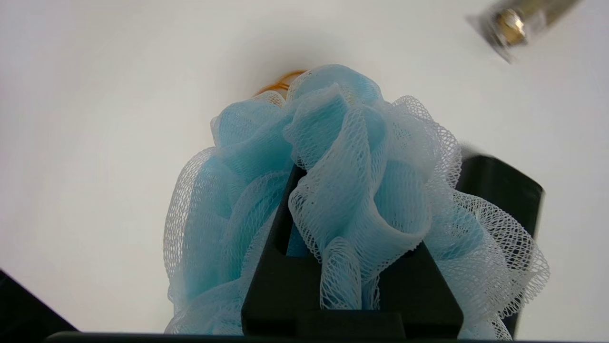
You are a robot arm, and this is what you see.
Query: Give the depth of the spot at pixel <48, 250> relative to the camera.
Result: Around 279 millimetres
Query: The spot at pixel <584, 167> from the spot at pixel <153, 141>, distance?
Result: Around 414 millimetres
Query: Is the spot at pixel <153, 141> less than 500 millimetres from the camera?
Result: Yes
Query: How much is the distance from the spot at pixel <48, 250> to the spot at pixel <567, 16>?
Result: Around 558 millimetres
